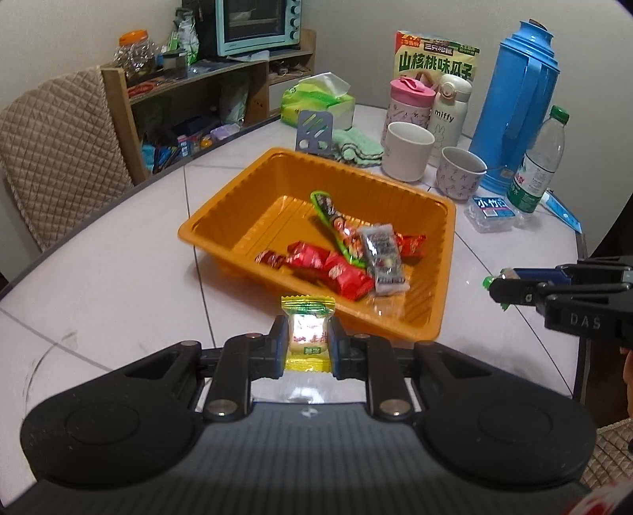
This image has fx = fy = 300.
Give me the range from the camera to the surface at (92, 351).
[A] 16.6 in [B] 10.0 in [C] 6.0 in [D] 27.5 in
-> [B] 10.0 in
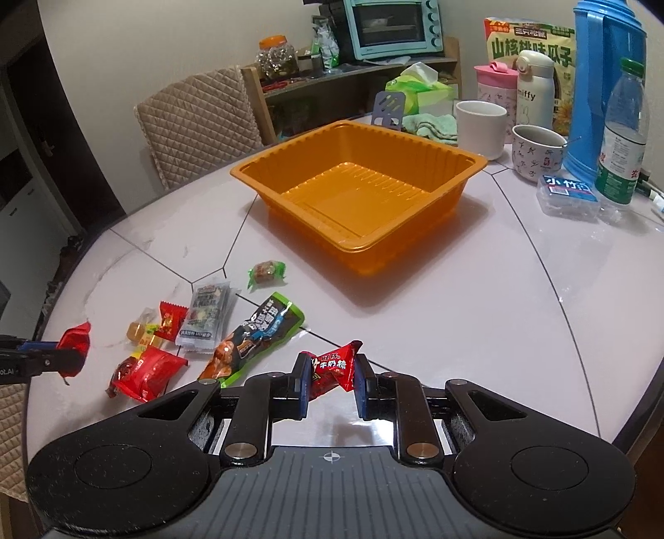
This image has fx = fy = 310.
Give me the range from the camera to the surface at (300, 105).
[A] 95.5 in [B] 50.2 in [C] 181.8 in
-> [B] 50.2 in
